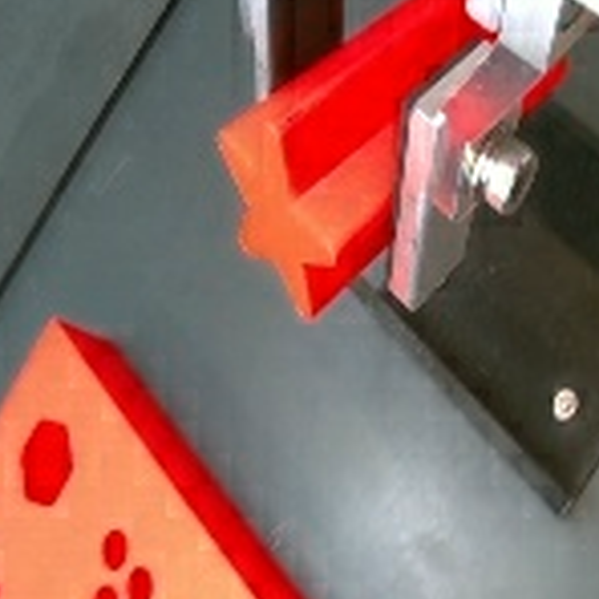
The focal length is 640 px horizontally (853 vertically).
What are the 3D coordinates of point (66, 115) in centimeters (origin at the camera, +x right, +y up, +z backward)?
(-15.0, 8.9, -41.4)

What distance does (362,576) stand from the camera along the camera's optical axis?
1.010ft

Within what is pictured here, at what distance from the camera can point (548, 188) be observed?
291 millimetres

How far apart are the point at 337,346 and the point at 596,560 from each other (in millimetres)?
144

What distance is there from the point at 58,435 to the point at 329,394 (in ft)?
0.50

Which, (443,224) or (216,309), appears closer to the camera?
(443,224)

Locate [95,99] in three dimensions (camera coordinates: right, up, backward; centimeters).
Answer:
(-13.2, 9.7, -41.6)

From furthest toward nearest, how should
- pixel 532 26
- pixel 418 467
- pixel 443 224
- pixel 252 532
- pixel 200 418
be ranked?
pixel 200 418
pixel 252 532
pixel 418 467
pixel 443 224
pixel 532 26

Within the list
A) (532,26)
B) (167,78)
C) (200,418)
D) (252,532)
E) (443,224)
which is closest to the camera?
(532,26)

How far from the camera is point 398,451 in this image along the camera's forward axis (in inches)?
12.31

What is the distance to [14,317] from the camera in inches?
16.76

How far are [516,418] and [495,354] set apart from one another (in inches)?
0.97

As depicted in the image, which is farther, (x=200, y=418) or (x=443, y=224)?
(x=200, y=418)

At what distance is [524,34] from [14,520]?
319 millimetres

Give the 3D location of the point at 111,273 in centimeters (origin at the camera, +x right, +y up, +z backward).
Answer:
(-11.8, 1.2, -40.2)

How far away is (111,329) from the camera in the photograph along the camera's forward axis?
39.4cm

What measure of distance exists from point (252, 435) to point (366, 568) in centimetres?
8.1

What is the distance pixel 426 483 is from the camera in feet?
1.00

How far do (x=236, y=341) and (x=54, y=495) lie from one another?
11.9 cm

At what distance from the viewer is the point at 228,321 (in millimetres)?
363

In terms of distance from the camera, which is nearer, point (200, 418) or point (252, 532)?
point (252, 532)

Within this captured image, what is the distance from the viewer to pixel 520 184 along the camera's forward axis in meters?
0.11

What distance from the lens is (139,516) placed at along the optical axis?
0.997 ft
